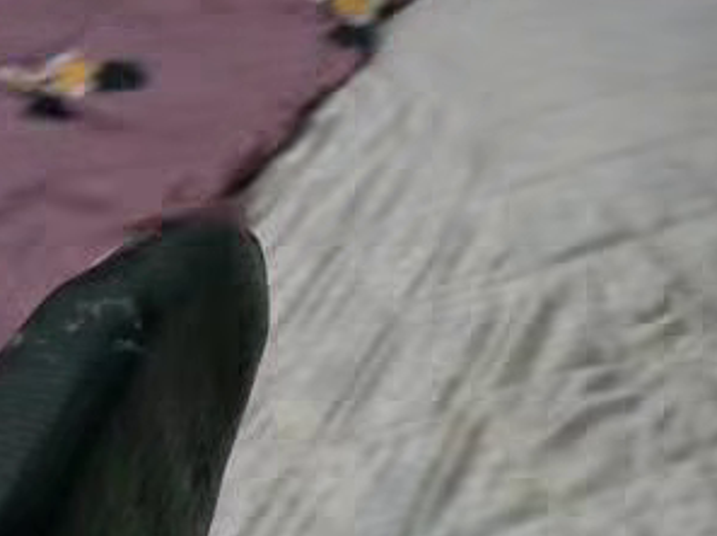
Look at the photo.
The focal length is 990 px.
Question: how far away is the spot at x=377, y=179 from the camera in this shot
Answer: 793 mm

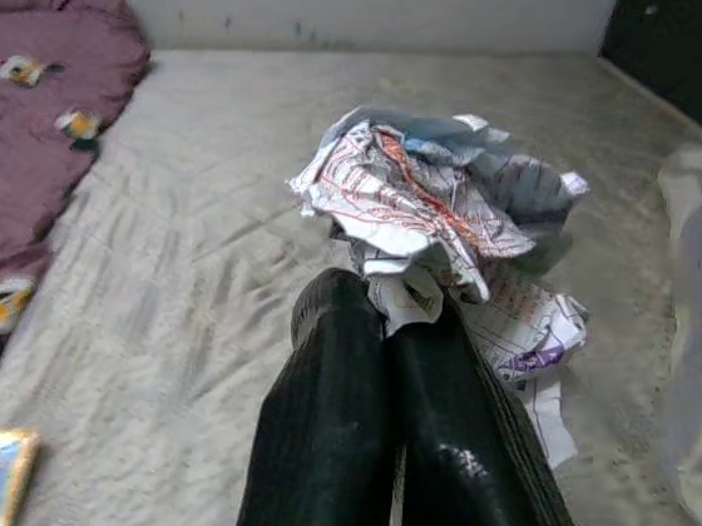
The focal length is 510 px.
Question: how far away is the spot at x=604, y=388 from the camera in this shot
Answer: 567 mm

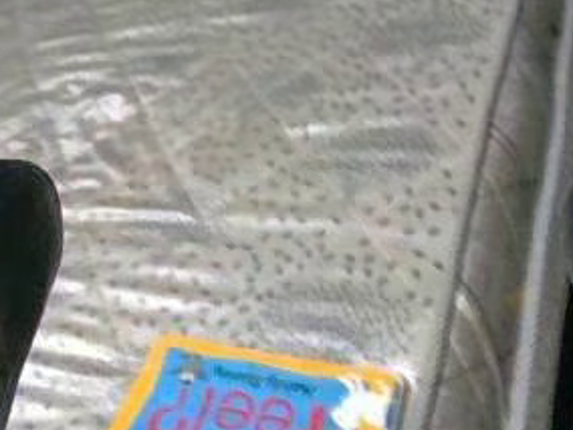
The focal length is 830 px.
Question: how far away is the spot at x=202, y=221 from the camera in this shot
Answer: 640 mm

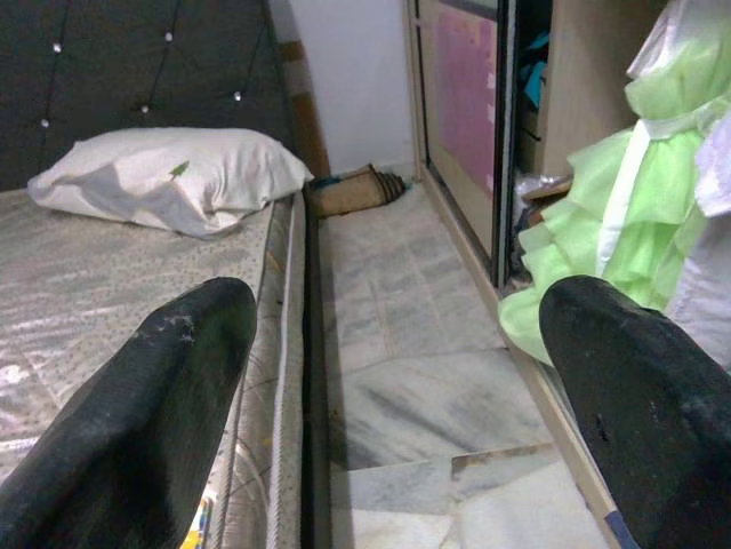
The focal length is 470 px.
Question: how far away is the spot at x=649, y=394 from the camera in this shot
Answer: 64 mm

